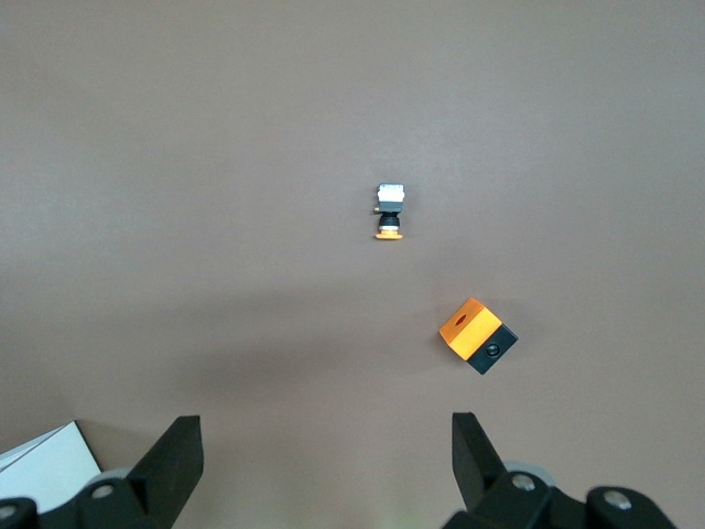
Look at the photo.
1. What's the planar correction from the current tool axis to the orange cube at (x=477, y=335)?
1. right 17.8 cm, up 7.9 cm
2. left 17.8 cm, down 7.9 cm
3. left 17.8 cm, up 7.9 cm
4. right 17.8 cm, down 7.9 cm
4
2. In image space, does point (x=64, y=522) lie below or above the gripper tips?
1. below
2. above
1
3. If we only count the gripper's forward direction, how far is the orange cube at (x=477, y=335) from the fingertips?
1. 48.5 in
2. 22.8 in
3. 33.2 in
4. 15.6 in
4
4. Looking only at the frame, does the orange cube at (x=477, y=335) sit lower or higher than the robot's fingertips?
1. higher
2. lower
1
